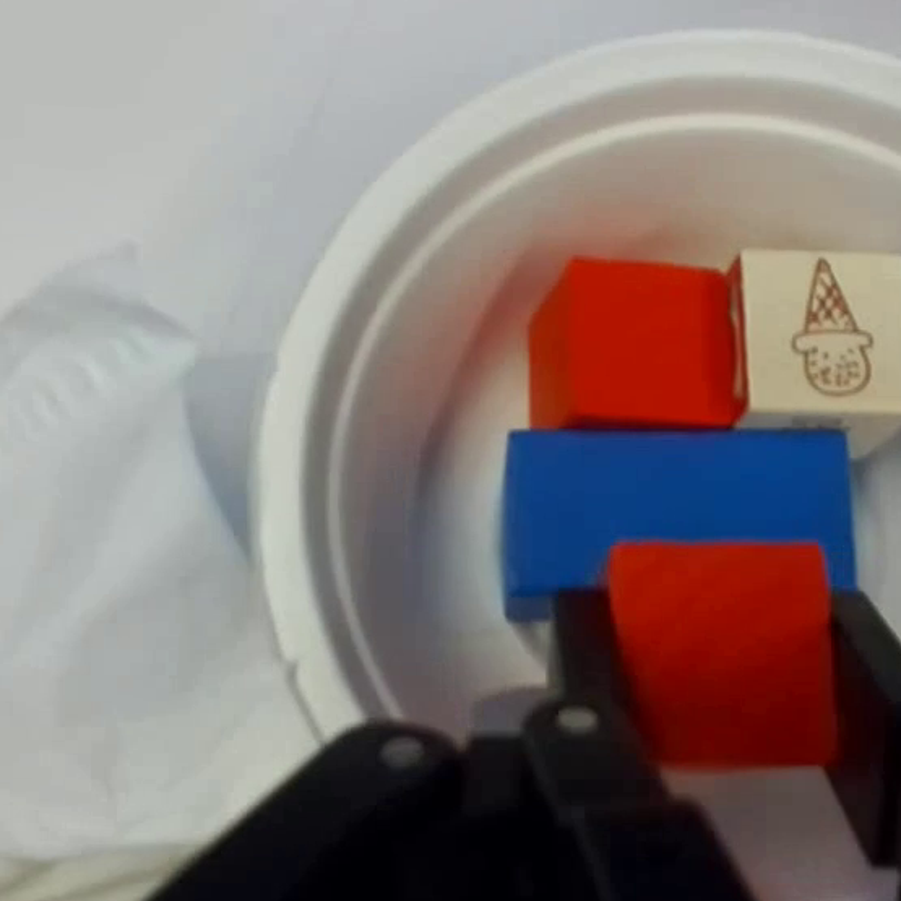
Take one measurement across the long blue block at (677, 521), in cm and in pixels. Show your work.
Real span ≈ 6.2 cm
Edges: (500, 528), (852, 515)
Span in the image = √((852 - 500)² + (528 - 515)²) = 352 px
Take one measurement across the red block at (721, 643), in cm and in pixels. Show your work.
Real span ≈ 3.0 cm
Edges: (717, 542), (726, 768)
Span in the image = √((726 - 717)² + (768 - 542)²) = 226 px
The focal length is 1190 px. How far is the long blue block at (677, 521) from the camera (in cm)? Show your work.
Distance = focal length × real span / span in the image = 1190 × 6.2 / 352 = 21.0 cm
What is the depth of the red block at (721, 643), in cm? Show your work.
Distance = focal length × real span / span in the image = 1190 × 3.0 / 226 = 15.8 cm
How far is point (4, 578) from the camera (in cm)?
19.7
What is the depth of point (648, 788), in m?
0.114
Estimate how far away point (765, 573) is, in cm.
15.9
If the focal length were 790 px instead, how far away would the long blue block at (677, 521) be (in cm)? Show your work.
Distance = focal length × real span / span in the image = 790 × 6.2 / 352 = 13.9 cm
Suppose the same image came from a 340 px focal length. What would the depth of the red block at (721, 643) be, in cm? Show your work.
Distance = focal length × real span / span in the image = 340 × 3.0 / 226 = 4.5 cm
